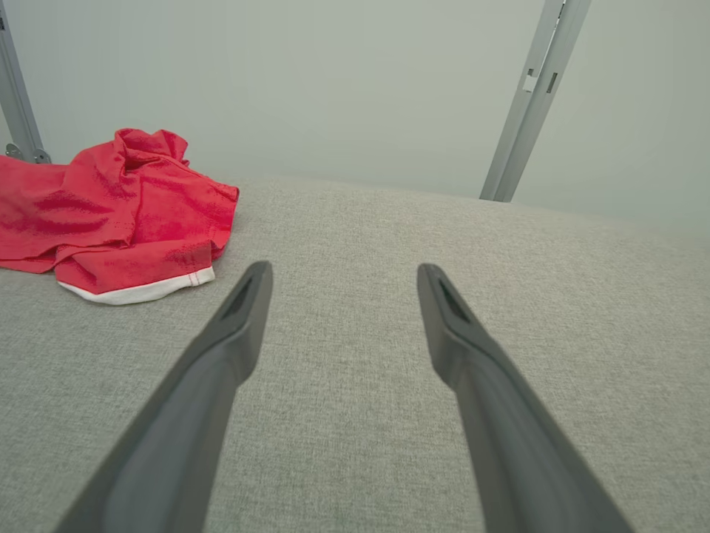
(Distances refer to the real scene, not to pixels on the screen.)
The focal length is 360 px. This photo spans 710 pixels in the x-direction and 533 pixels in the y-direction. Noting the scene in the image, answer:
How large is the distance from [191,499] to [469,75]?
745 millimetres

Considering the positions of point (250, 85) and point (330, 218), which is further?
point (250, 85)

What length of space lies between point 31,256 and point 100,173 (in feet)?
0.282

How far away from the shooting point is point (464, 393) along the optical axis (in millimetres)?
75

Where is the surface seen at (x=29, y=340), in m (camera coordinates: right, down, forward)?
(-0.201, 0.046, 0.206)

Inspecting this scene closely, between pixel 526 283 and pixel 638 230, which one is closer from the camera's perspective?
pixel 526 283

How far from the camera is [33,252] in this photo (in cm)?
26.4

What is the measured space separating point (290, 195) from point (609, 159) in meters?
0.688

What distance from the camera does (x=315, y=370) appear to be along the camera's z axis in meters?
0.216

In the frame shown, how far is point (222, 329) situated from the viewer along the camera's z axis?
0.079 m

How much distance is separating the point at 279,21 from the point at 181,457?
722 mm

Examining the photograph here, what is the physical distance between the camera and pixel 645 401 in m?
0.230

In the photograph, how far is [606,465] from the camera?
19.6cm

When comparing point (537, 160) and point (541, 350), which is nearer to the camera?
point (541, 350)

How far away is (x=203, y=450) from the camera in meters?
0.065

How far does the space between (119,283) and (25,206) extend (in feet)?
0.391

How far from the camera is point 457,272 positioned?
31.0 cm

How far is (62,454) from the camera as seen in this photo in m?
0.163

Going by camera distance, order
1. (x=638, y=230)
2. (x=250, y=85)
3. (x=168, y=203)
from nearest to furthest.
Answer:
1. (x=168, y=203)
2. (x=638, y=230)
3. (x=250, y=85)

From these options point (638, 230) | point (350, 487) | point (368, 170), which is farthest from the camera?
point (368, 170)

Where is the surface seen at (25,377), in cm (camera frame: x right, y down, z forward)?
(-18.6, 6.3, 18.7)

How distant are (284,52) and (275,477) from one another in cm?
68.0

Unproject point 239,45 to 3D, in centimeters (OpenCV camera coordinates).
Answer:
(-20.9, -40.7, 62.4)
